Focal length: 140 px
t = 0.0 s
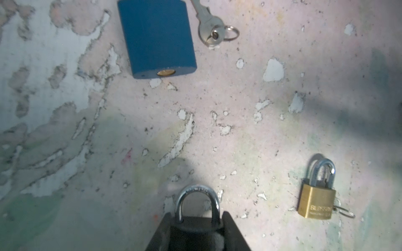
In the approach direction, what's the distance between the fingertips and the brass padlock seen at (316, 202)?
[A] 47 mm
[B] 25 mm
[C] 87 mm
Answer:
[B] 25 mm
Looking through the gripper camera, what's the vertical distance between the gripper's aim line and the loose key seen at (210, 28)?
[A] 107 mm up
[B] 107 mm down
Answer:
[A] 107 mm up
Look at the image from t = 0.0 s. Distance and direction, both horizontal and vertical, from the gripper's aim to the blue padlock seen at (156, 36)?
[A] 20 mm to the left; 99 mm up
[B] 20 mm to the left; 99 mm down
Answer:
[A] 20 mm to the left; 99 mm up
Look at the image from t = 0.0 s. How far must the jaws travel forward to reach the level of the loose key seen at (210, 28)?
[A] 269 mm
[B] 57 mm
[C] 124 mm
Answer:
[B] 57 mm
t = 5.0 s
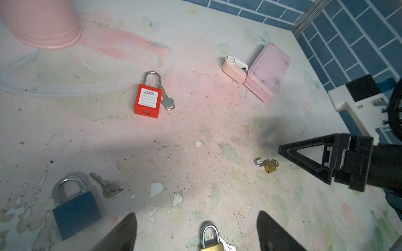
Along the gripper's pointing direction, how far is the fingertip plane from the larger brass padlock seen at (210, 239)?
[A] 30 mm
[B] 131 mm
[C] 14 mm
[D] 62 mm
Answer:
[D] 62 mm
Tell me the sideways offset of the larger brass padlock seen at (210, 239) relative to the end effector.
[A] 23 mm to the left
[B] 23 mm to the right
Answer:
[B] 23 mm to the right
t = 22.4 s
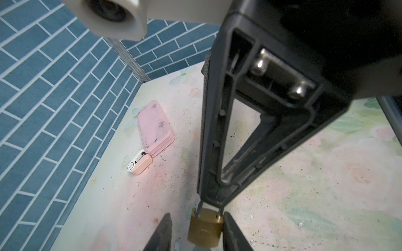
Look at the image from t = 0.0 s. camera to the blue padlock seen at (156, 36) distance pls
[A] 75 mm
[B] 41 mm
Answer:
[A] 75 mm
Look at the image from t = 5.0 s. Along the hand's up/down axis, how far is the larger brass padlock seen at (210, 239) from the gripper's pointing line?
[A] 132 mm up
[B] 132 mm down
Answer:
[B] 132 mm down
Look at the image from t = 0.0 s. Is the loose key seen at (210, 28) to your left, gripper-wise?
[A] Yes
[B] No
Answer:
[B] No
